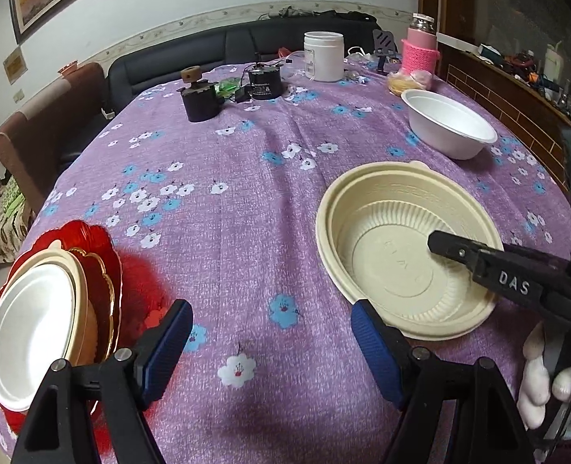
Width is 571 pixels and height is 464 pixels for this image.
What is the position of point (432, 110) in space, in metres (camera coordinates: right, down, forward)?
(0.233, -0.191, 0.309)

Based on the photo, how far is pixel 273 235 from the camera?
0.665 feet

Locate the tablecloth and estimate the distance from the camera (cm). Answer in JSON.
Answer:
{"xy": [232, 214], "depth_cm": 22.5}

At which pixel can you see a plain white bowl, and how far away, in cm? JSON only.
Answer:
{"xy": [448, 128], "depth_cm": 22.0}

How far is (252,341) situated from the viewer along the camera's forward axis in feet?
0.49

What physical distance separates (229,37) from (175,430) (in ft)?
5.18

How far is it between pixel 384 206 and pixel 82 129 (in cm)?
163.2

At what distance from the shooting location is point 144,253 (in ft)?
0.66

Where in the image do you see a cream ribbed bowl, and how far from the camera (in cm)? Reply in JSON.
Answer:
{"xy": [407, 246], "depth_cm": 19.4}

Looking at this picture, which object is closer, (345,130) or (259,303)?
(259,303)

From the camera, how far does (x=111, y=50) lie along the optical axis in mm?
1061

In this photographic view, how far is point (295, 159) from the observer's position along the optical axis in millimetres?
267

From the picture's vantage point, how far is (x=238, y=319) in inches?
6.36

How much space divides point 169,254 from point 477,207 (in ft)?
0.86

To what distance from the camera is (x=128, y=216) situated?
23.4 cm

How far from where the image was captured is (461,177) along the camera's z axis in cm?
23.1

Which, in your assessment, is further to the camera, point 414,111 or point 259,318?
point 414,111

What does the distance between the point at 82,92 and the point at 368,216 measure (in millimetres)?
1749

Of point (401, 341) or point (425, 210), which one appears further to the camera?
point (425, 210)

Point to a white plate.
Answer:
(30,339)

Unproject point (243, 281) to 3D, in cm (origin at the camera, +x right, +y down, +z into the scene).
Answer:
(-3.1, 3.7, 18.1)
